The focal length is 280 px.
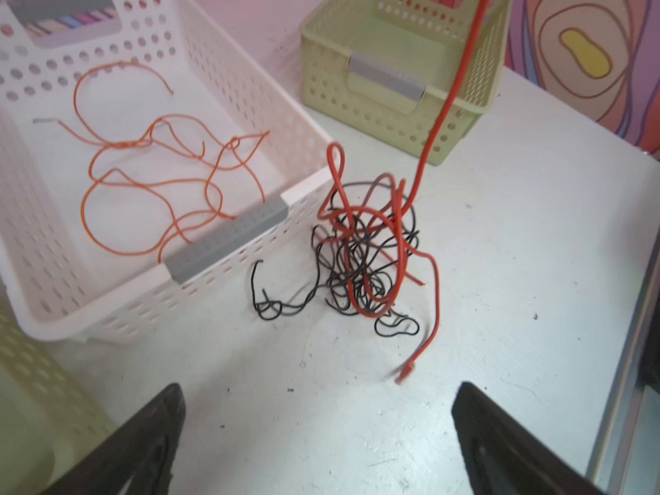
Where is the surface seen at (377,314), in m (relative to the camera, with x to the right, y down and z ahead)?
(0.039, 0.052, 0.231)

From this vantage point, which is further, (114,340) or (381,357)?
(381,357)

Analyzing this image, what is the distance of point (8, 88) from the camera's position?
250 millimetres

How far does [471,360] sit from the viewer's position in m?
0.244

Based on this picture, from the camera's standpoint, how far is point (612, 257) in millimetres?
325

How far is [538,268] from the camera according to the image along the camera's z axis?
30.1cm

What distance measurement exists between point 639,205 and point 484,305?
293 mm

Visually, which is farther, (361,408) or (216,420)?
(361,408)

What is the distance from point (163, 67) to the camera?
32.5 cm

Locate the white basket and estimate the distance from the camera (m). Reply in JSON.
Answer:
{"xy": [221, 239], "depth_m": 0.163}

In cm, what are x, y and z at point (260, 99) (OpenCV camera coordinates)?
(-6.6, -13.1, 25.6)

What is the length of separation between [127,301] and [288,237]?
0.467ft

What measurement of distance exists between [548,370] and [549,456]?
0.796ft

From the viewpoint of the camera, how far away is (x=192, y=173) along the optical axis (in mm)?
275

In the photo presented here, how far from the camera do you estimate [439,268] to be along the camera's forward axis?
0.916ft

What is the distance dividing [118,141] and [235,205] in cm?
14.1

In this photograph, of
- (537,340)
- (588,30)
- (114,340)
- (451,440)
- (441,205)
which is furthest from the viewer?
(588,30)

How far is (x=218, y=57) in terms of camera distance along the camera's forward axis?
278 millimetres

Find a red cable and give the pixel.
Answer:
[457, 85]
